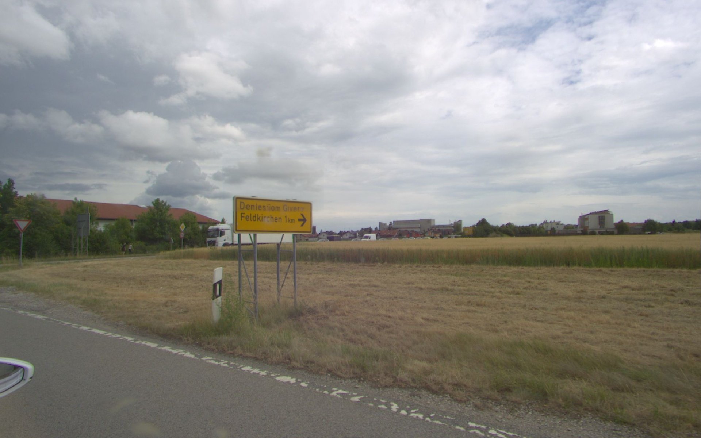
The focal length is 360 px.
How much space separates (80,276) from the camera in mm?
15719

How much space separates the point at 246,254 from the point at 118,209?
59.1 meters

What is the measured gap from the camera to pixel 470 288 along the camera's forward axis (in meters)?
10.7

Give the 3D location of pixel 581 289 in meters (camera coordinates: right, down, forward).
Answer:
(6.48, 1.73, 10.06)

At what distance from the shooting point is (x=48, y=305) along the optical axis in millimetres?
8400

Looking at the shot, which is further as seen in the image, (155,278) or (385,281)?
(155,278)

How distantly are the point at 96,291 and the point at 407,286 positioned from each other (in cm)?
956

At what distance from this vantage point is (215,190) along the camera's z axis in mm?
6964

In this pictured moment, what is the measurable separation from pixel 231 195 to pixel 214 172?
50cm

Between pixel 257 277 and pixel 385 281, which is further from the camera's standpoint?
pixel 257 277

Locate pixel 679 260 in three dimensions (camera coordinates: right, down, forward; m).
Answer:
(14.35, 1.45, 15.66)

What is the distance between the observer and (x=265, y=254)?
25.8 metres

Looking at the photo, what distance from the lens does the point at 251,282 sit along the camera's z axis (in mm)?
13318

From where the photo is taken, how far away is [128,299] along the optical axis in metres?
9.26

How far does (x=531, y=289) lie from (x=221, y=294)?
9.17 meters

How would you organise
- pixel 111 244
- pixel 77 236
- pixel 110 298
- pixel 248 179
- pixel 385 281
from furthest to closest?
pixel 111 244
pixel 77 236
pixel 385 281
pixel 110 298
pixel 248 179

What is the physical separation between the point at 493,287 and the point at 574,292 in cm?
209

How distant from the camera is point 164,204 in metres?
56.5

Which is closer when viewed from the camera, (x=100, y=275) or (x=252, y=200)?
(x=252, y=200)

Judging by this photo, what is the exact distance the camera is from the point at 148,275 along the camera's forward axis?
51.8 feet

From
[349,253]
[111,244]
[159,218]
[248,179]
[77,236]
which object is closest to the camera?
[248,179]

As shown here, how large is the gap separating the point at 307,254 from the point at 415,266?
813 centimetres

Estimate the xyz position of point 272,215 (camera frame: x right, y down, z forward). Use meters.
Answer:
(-1.60, -0.20, 7.28)
